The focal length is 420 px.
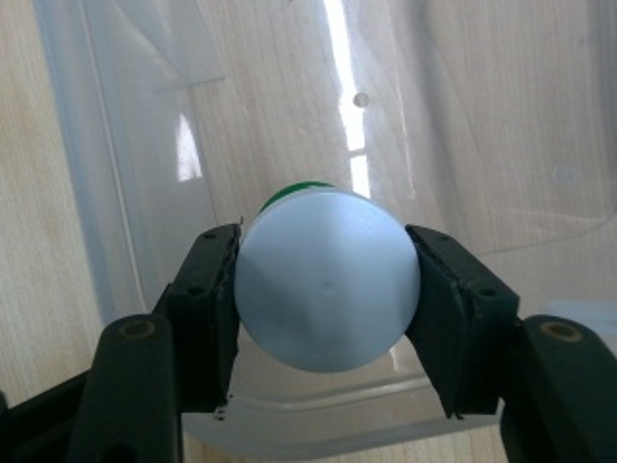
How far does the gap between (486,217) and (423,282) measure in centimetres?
10.2

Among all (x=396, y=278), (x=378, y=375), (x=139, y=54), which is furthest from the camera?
(x=378, y=375)

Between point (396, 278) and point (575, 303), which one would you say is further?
point (575, 303)

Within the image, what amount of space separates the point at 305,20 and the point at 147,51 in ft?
0.209

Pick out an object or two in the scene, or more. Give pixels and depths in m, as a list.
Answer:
- small white bottle [324,290]: 0.089 m

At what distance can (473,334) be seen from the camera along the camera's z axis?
7.4 cm

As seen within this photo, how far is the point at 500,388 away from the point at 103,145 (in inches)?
6.28

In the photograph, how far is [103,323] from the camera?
171 mm

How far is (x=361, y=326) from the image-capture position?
9.1 cm

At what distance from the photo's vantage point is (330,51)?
0.547 feet

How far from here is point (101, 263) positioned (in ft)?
0.554

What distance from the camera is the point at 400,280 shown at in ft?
0.299

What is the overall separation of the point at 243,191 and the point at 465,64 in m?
0.103

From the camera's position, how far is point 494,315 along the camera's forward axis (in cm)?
7.3

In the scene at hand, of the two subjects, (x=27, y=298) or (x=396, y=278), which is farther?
(x=27, y=298)

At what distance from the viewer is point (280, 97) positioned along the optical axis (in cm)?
16.7

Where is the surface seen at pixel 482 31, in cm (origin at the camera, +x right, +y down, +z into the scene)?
(6.9, -8.0, 17.1)

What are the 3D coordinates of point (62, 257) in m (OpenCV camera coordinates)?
(-0.102, 0.011, 0.167)
